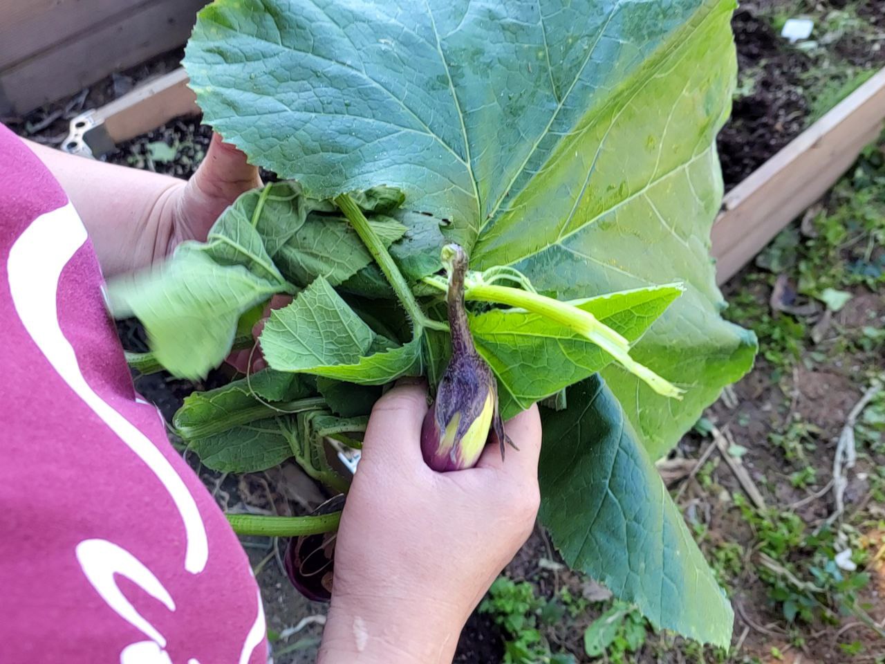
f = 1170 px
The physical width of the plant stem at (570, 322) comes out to 1.2 cm.
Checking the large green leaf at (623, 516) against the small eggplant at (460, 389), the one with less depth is the small eggplant.
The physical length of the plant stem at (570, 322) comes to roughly 16.0 cm.
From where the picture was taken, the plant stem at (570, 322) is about 66.9 cm away.
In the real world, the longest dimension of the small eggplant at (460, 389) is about 14.3 cm.
